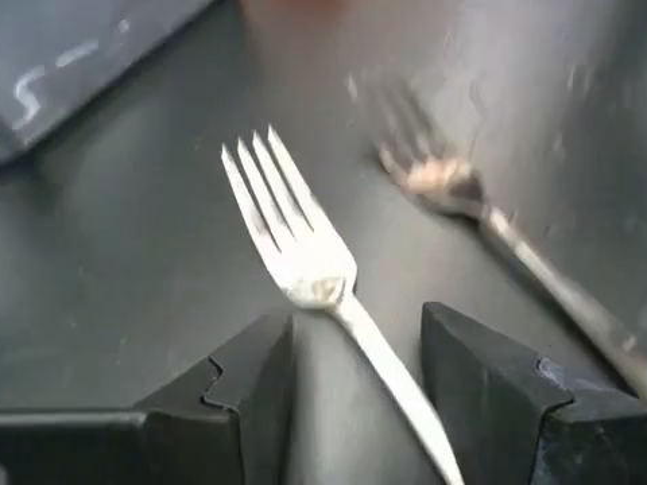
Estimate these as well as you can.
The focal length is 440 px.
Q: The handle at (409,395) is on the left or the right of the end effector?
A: Right.
